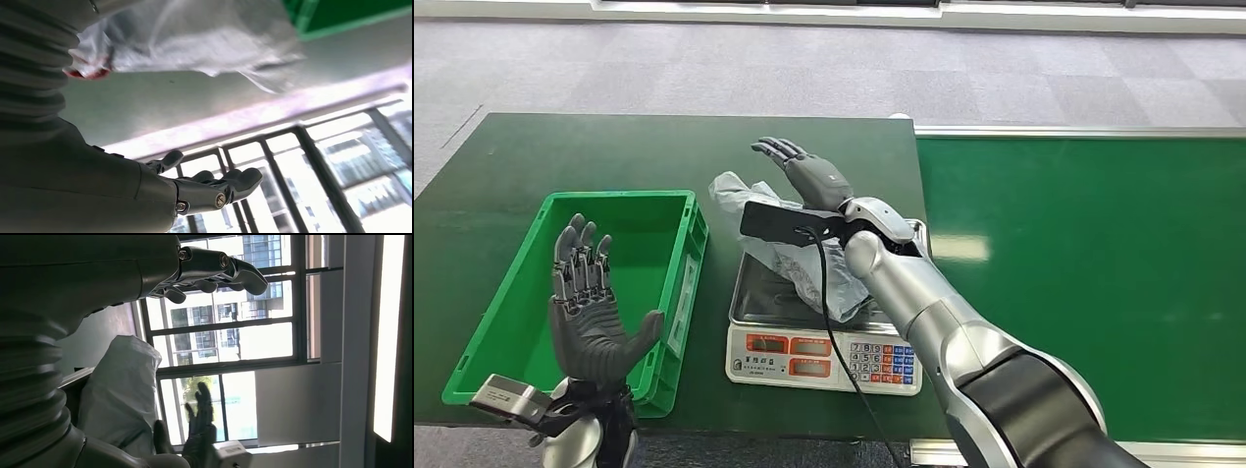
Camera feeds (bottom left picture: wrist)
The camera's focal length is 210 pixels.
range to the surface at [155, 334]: 322.8 cm
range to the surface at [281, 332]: 311.9 cm
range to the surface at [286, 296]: 305.5 cm
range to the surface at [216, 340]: 320.6 cm
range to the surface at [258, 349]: 317.8 cm
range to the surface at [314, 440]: 308.7 cm
